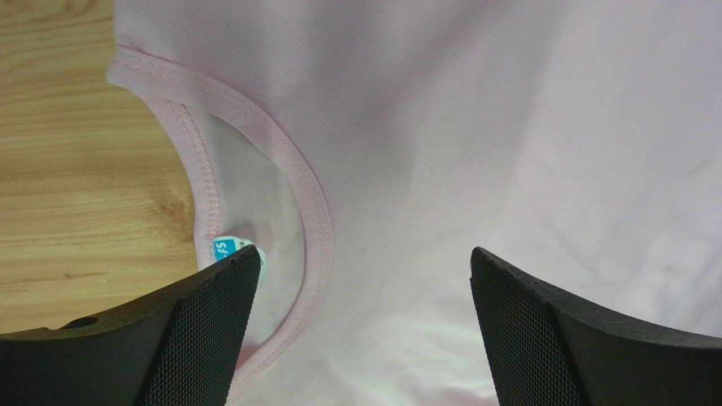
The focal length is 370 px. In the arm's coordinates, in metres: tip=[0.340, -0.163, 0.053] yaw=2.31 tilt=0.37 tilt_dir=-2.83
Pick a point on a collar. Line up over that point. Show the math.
Collar: at (313, 203)
Spot straight below the gripper: (351, 199)
Gap right in the picture ~ -0.019 m
Gap up in the picture ~ 0.000 m
Picture right, in the arm's axes = (cos(yaw), sin(yaw)) = (cos(2.31), sin(2.31)) = (-0.674, 0.739)
Picture up, in the arm's axes = (-sin(yaw), cos(yaw)) = (-0.739, -0.674)
Move = gap right * picture right + gap up * picture up = -0.019 * (-0.674, 0.739) + 0.000 * (-0.739, -0.674) = (0.013, -0.014) m
Target = tip + move = (0.340, -0.163) + (0.013, -0.014) = (0.353, -0.177) m
Distance to move = sqrt(0.013**2 + (-0.014)**2) = 0.019 m
Lined up already (within 0.02 m)? 0.019 < 0.02, so yes
